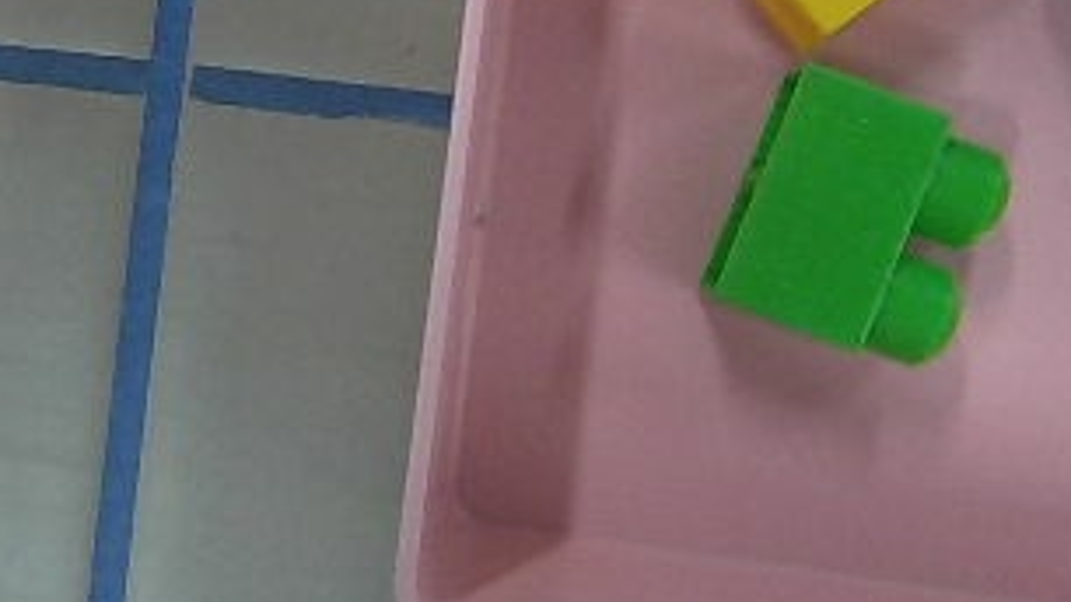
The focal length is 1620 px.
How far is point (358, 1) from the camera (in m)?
0.442
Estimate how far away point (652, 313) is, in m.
0.428
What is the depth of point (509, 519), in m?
0.428
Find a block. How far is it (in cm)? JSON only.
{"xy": [855, 173], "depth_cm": 39.3}
